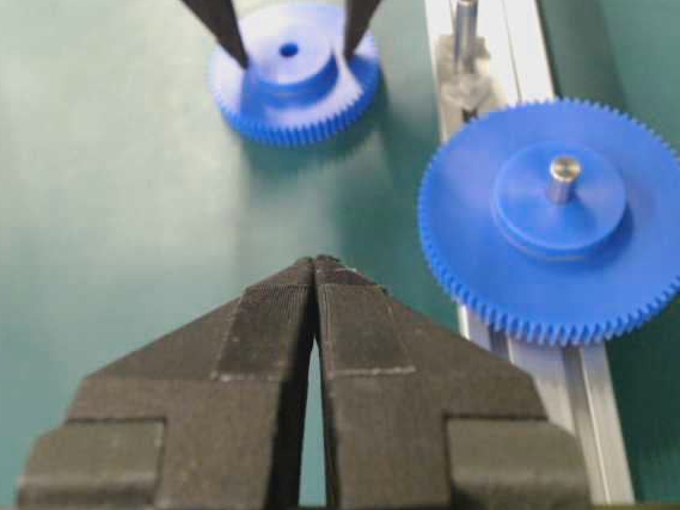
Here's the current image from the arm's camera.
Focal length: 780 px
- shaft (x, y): <465, 12>
